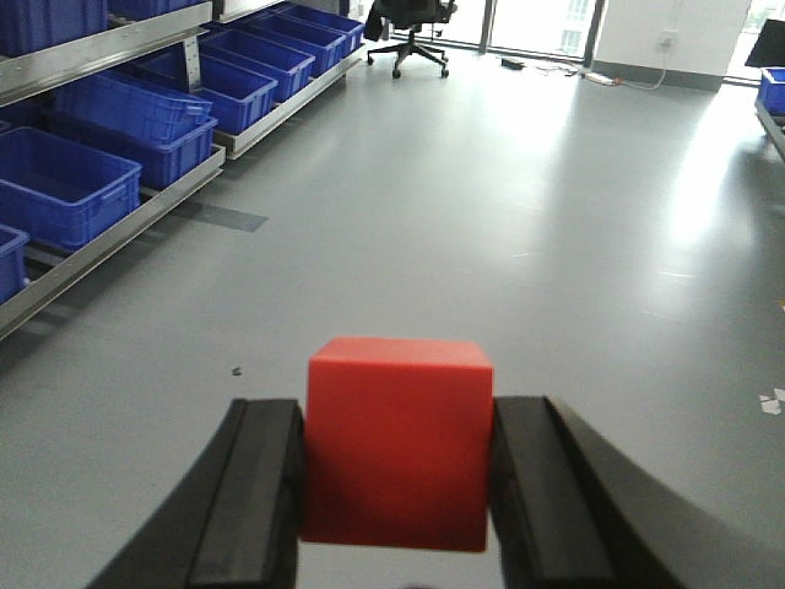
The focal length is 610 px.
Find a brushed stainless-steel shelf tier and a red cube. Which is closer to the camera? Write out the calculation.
Brushed stainless-steel shelf tier: at (42, 70), depth ≈ 144.7 cm
Red cube: at (399, 411), depth ≈ 10.8 cm
Depths: 10.8 < 144.7
Closer: red cube
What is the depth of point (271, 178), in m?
2.665
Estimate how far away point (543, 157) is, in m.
3.021
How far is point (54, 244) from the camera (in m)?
1.682
